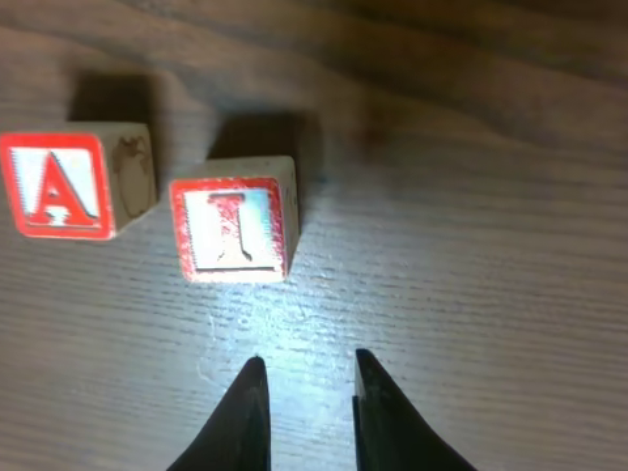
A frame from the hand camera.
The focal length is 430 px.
The cube located at 58,183 sits 111 mm from the camera.
Going straight from the cube located at 58,183 to the spot at 573,177 covers 149 mm.
The distance between the lens and the spot at 573,177 is 131 mm.
The estimated depth of the spot at 404,80 from the camera is 125 mm.
The 3D distance between the spot at 449,315 and the spot at 547,41 comes to 89 mm.
The distance from the camera to the spot at 539,288 is 143 mm.
The spot at 402,317 sits 151 mm from the camera.
